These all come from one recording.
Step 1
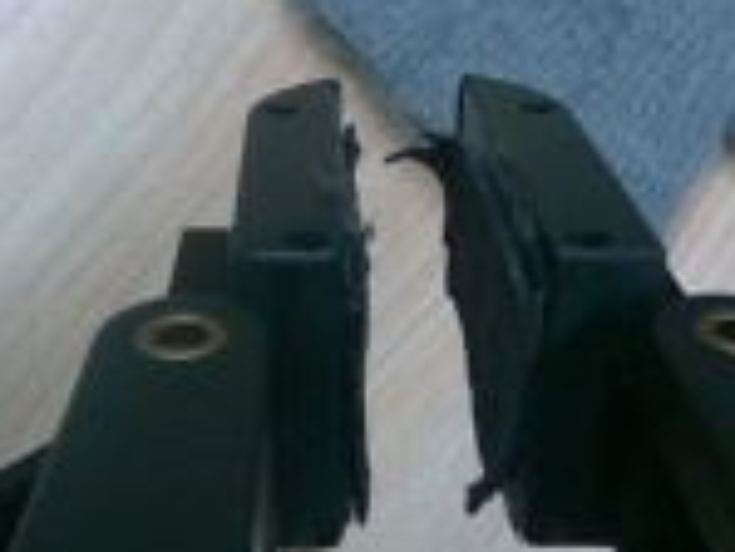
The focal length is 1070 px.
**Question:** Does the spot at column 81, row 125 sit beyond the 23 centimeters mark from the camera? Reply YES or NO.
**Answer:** NO

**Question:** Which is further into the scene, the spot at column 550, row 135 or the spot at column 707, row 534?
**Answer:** The spot at column 550, row 135, it's more distant.

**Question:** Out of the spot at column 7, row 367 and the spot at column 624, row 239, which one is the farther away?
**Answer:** That would be the spot at column 7, row 367.

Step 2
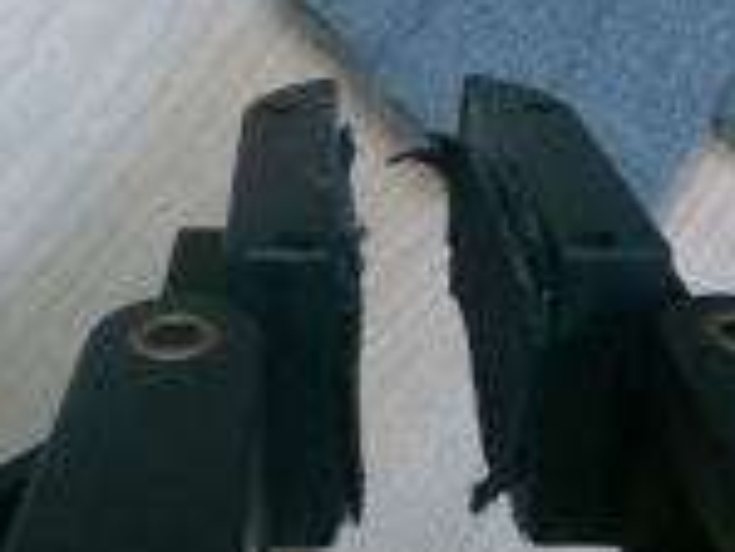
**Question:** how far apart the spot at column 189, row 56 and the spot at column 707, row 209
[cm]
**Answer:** Roughly 8.8 centimeters.

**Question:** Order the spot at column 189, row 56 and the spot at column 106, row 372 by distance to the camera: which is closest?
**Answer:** The nearer one is the spot at column 106, row 372.

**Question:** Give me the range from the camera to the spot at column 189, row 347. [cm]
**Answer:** Close to 7.6 centimeters.

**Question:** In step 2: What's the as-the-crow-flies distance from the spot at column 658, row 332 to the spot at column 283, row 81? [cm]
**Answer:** It's about 10.4 centimeters.

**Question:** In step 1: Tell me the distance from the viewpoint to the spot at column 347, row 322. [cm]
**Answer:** 8.5 centimeters from the camera.

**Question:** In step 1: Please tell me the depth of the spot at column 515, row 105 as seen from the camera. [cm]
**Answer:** That's 10.8 centimeters.

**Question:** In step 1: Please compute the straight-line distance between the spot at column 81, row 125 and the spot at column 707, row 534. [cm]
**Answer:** About 12.6 centimeters apart.

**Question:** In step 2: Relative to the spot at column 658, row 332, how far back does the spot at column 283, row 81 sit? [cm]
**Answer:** The spot at column 283, row 81 is 9.2 centimeters farther back.

